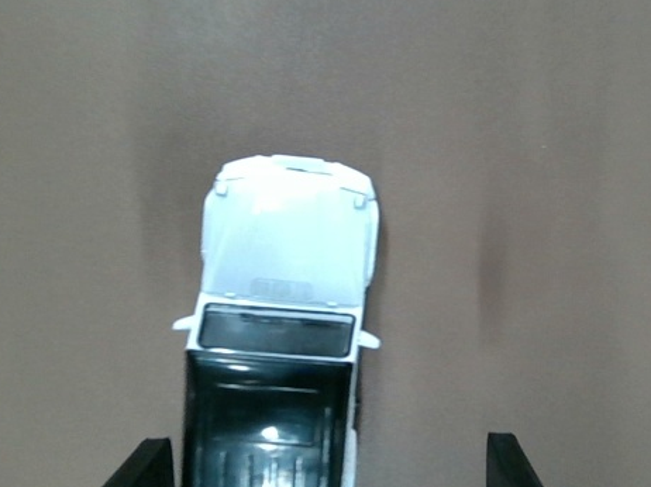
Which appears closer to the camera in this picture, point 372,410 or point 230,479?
point 230,479

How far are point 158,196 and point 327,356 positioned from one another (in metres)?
0.09

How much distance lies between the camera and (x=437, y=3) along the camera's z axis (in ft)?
0.56

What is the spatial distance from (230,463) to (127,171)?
0.10 m

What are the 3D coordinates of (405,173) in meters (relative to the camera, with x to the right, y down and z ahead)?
(0.026, -0.023, 0.179)

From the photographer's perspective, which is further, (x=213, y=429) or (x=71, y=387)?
(x=71, y=387)

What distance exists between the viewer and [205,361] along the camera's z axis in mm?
134

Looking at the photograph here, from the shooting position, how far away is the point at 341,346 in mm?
136

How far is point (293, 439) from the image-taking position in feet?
0.44

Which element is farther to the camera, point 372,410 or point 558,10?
point 372,410

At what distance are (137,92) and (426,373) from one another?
0.13 metres

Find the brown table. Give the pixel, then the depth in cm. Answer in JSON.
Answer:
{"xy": [589, 111], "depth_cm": 17.3}

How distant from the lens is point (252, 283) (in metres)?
0.15

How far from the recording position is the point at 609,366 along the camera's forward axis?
185 mm

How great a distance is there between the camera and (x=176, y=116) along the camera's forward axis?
0.591ft

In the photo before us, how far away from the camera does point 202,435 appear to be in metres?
0.14

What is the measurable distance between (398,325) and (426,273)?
0.02 m

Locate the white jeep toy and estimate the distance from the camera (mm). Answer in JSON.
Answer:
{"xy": [281, 380], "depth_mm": 133}

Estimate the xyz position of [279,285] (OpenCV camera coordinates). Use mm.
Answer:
(-12, 11, 149)
